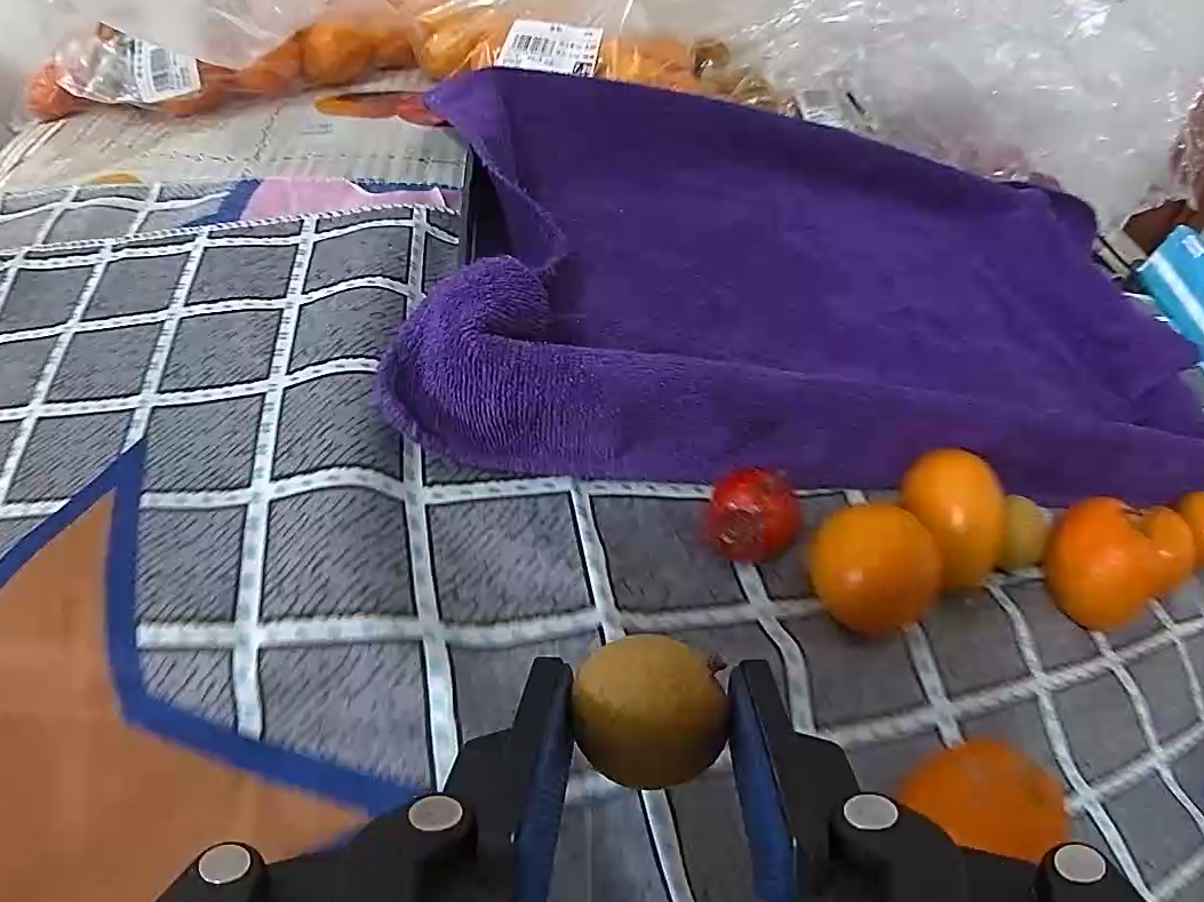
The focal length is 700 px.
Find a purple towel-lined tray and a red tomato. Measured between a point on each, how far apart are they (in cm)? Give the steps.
Purple towel-lined tray: at (807, 289), depth ≈ 26.5 cm
Red tomato: at (749, 515), depth ≈ 17.3 cm
Gap across the image ≈ 9.5 cm
Depth gap = 26.5 − 17.3 = 9.2 cm
Straight-line distance = √(gap across the image² + depth gap²) = √(9.5² + 9.2²) = 13.2 cm
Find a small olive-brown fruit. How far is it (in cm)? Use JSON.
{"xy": [651, 725], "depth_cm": 10.3}
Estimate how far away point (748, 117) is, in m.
0.304
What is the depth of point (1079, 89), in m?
0.308
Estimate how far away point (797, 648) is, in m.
0.164
